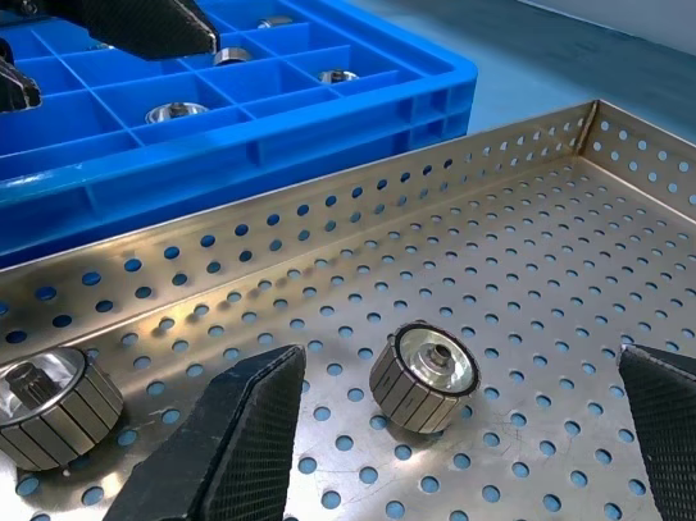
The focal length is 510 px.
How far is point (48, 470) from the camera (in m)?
0.165
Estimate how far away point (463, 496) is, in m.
0.176
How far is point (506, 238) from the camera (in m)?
0.283
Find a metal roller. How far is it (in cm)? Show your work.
Pixel: (60, 403)
Edges: (61, 348), (61, 465)
Size in pixels = 465 - 348 = 117 px
Physical size: about 3.7 cm
Distance = focal length * physical size / size in pixels = 510 * 3.7 / 117 = 16.1 cm
